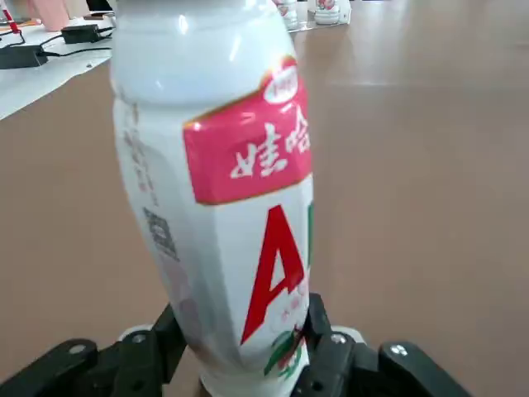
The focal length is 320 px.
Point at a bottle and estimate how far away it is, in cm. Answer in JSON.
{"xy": [212, 126], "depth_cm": 6.3}
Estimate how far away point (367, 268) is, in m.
0.23
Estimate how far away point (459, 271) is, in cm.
22.0
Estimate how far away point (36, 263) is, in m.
0.24
